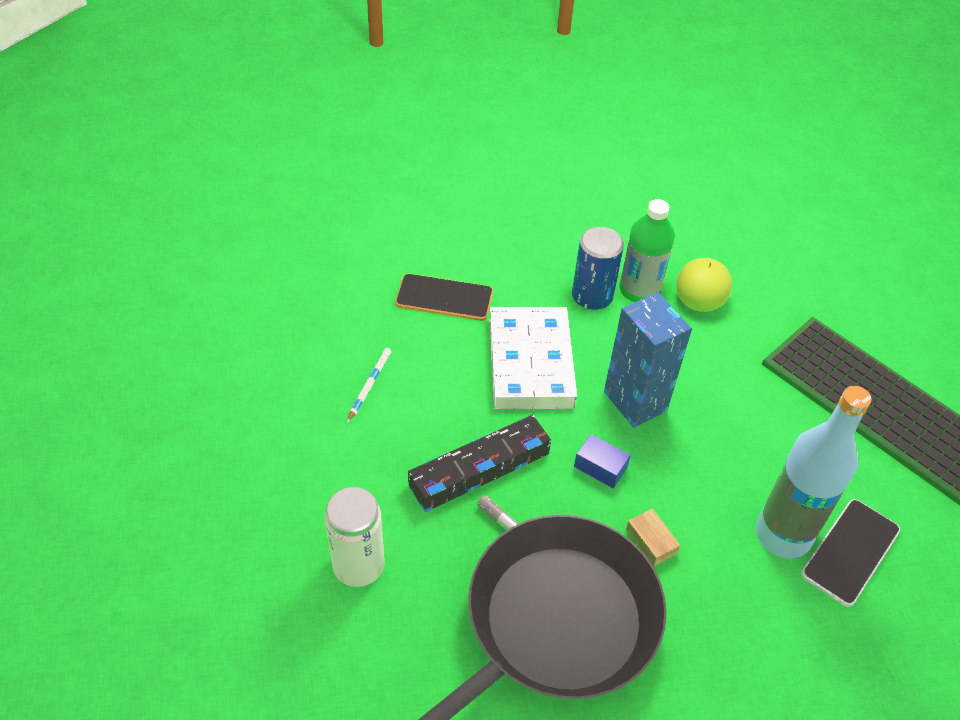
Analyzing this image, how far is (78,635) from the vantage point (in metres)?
1.231

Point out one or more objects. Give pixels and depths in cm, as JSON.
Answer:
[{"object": "phone", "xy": [444, 297], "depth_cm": 158.8}, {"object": "block", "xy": [653, 537], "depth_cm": 131.8}]

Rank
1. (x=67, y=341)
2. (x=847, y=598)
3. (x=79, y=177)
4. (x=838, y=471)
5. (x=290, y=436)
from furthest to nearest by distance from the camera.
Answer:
(x=79, y=177) → (x=67, y=341) → (x=290, y=436) → (x=847, y=598) → (x=838, y=471)

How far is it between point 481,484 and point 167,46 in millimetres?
1163

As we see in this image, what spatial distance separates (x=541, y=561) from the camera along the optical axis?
4.303 ft

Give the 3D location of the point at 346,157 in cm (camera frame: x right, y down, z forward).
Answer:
(-23.6, -35.7, 180.1)

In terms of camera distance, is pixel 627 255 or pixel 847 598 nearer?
pixel 847 598

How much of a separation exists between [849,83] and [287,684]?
154.1cm

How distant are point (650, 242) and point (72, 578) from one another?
914mm

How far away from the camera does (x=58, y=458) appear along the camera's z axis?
1.388m

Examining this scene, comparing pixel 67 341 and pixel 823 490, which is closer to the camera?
pixel 823 490

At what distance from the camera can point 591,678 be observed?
1.216m

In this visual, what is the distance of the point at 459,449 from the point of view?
4.514 ft

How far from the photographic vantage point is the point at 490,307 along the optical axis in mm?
1550

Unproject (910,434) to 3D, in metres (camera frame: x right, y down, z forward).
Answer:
(0.609, 0.105, 1.443)

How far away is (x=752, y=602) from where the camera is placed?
1.290 metres

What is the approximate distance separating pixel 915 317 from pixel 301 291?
96.7cm

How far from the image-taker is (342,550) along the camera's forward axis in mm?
1209
